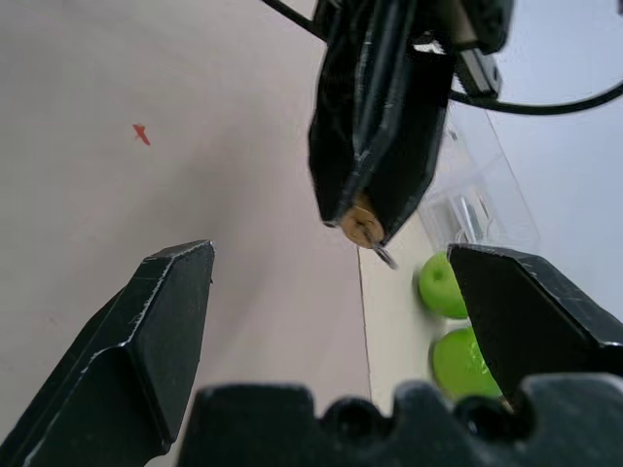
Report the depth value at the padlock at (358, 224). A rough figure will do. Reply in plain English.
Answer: Approximately 4in.
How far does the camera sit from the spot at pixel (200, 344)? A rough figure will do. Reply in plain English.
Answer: Roughly 3in from the viewpoint.
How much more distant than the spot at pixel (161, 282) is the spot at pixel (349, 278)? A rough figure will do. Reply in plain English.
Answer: The spot at pixel (349, 278) is farther by 11in.
